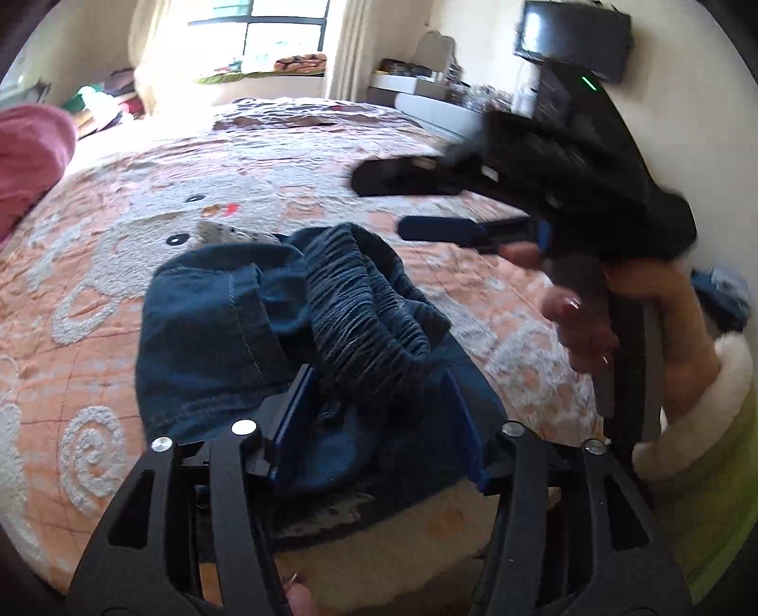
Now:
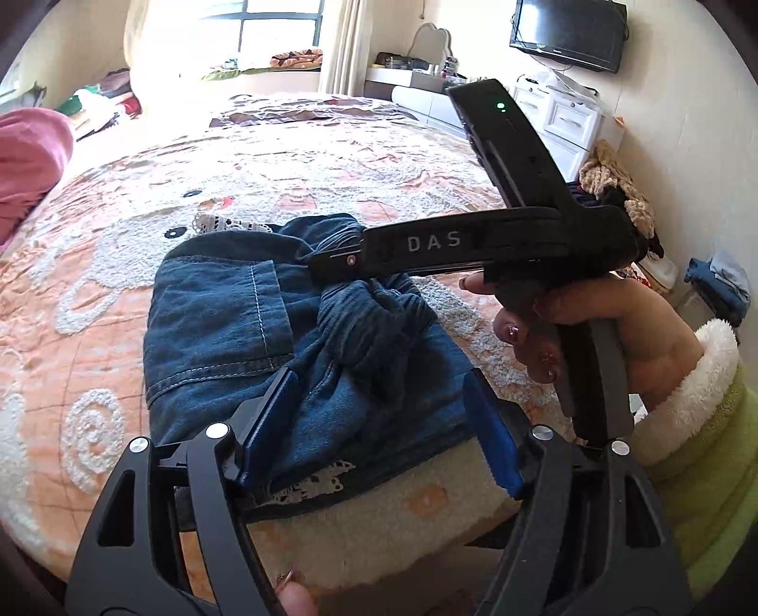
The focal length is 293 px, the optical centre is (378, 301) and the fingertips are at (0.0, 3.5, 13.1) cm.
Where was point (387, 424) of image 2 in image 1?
[403, 452]
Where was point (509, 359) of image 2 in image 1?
[526, 380]
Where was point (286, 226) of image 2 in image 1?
[293, 237]
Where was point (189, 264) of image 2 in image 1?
[182, 276]
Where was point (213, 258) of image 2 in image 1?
[206, 271]
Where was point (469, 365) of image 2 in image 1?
[487, 386]
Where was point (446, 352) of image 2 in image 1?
[463, 374]
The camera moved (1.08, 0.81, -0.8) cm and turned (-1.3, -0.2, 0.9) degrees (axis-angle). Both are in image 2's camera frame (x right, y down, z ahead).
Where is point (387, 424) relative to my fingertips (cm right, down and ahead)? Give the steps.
Match in image 1: (403, 452)
Lens distortion: too large to triangulate
Estimated depth ≈ 12.7 cm
Right of the camera ≈ 0.4 cm
Down from the camera ≈ 5.7 cm
Offset = (right, down, depth) - fingertips = (0.4, 5.7, 12.7) - (0.0, 3.5, 13.1) = (0.4, 2.2, -0.4) cm
Between the fingers? no
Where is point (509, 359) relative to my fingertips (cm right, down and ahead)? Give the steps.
Match in image 1: (526, 380)
Lens distortion: too large to triangulate
Estimated depth ≈ 19.5 cm
Right of the camera ≈ 9.5 cm
Down from the camera ≈ 4.2 cm
Offset = (right, down, depth) - fingertips = (9.5, 4.2, 19.5) - (0.0, 3.5, 13.1) = (9.5, 0.7, 6.4) cm
Between the fingers? no
